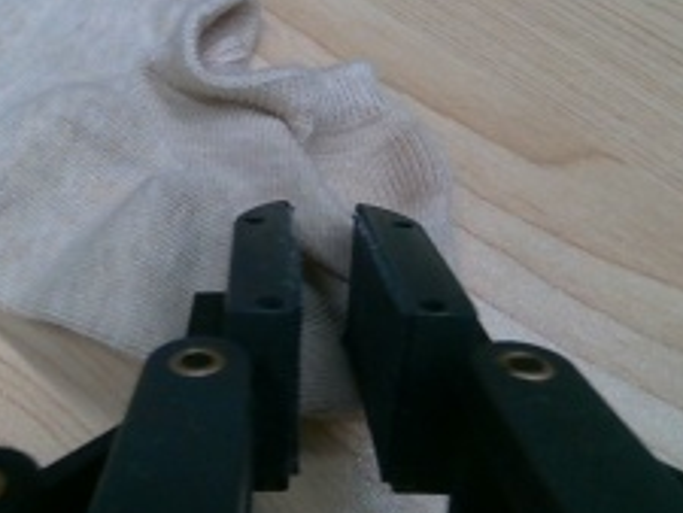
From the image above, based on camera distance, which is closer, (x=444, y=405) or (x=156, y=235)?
(x=444, y=405)

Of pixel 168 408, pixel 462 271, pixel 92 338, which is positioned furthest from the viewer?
pixel 462 271

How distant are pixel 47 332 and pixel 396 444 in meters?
0.05

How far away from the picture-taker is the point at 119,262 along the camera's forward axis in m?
0.09

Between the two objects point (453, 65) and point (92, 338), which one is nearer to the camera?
point (92, 338)

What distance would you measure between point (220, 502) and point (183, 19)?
0.09 metres

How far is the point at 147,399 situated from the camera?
0.06 m

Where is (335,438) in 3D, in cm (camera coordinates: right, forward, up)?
(-0.1, 9.4, -2.6)

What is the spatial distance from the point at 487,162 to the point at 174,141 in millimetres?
63

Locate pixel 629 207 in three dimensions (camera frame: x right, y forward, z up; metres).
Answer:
(0.056, 0.136, 0.010)

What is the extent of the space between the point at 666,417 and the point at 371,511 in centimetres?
5.3

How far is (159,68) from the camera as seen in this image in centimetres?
11.2

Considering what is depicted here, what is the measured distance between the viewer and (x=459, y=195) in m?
0.12

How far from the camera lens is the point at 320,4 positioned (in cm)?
14.7

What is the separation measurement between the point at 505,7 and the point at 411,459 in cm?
11.8

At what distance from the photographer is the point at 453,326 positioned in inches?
2.90

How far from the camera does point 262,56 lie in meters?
0.13

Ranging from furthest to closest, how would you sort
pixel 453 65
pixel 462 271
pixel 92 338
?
1. pixel 453 65
2. pixel 462 271
3. pixel 92 338

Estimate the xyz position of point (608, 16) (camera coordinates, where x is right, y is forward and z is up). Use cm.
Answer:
(6.2, 16.2, 5.7)

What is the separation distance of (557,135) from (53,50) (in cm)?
10.1

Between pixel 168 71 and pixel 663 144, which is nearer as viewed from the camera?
pixel 168 71

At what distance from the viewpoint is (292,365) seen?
72mm

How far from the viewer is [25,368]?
3.88 inches
